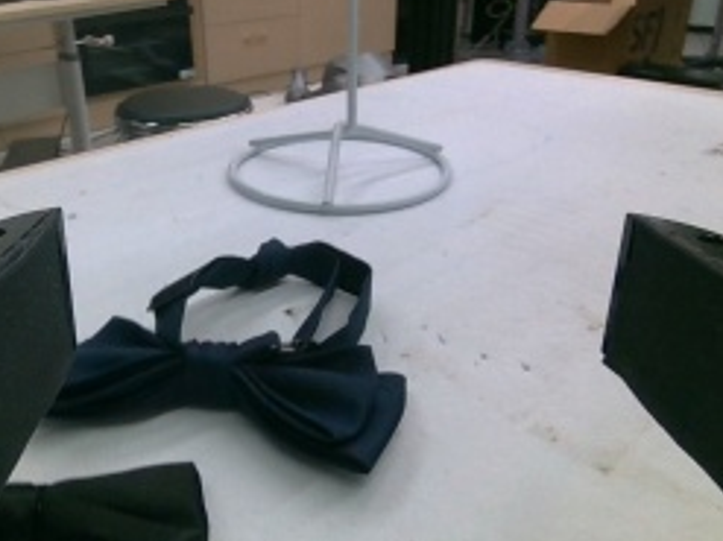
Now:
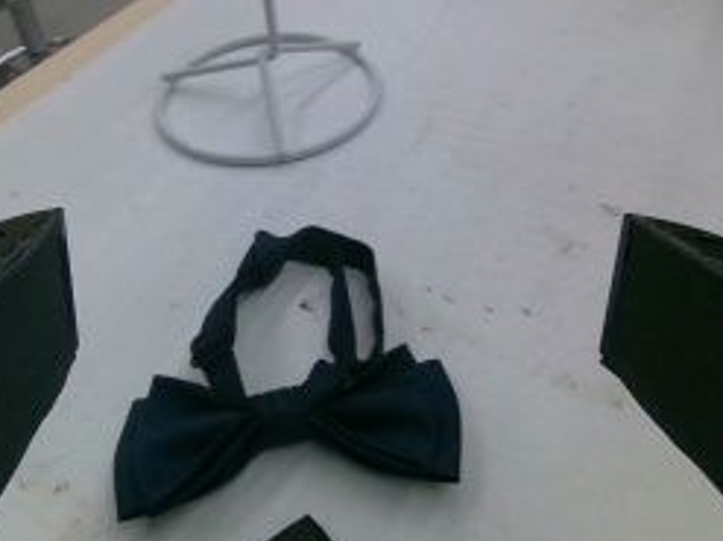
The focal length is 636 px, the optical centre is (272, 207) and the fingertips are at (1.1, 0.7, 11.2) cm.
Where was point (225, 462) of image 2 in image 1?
[131, 386]
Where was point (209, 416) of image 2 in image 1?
[139, 349]
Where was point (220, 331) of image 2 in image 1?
[184, 282]
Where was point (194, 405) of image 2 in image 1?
[132, 339]
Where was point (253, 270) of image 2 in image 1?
[250, 266]
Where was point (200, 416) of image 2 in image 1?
[131, 347]
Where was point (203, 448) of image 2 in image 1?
[110, 365]
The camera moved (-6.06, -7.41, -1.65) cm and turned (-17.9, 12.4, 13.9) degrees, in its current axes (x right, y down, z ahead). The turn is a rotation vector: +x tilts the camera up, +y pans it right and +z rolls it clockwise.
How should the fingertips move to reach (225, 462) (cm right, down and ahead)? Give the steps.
Same point in image 1: (131, 386)
Lens distortion: small
With the camera's turn undone = (131, 386) rotated by (17.9, -12.4, -13.9) degrees = (13, 235)
Parallax in y = 235 − 462 = -227 px
Pixels from centre = 235 − 207 = 28 px
Depth = (focal length × move down − pixels from centre × move ahead) / parallax = (636 × (-7.41) − 28 × (-1.65)) / (-227) = (-4712.76 − (-46.2)) / (-227) = -4666.56 / (-227) = 20.6 cm
Right of the camera = (x − centre x) × depth / focal length = (225 − 272) × 20.6 / 636 = -1.5 cm
Down from the camera = (y − centre y) × depth / focal length = (462 − 207) × 20.6 / 636 = 8.3 cm
Offset = (right, down, depth) − fingertips = (-1.5, 8.3, 20.6) − (1.1, 0.7, 11.2) = (-2.6, 7.6, 9.4) cm
If I closed now, would that point be between the fingertips? no
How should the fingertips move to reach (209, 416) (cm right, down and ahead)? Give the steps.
Same point in image 1: (139, 349)
Lens distortion: small
With the camera's turn undone = (139, 349) rotated by (17.9, -12.4, -13.9) degrees = (9, 198)
Parallax in y = 198 − 416 = -218 px
Pixels from centre = 198 − 207 = -9 px
Depth = (focal length × move down − pixels from centre × move ahead) / parallax = (636 × (-7.41) − (-9) × (-1.65)) / (-218) = (-4712.76 − 14.85) / (-218) = -4727.61 / (-218) = 21.7 cm
Right of the camera = (x − centre x) × depth / focal length = (209 − 272) × 21.7 / 636 = -2.1 cm
Down from the camera = (y − centre y) × depth / focal length = (416 − 207) × 21.7 / 636 = 7.1 cm
Offset = (right, down, depth) − fingertips = (-2.1, 7.1, 21.7) − (1.1, 0.7, 11.2) = (-3.2, 6.4, 10.5) cm
If I closed now, would that point be between the fingertips? no
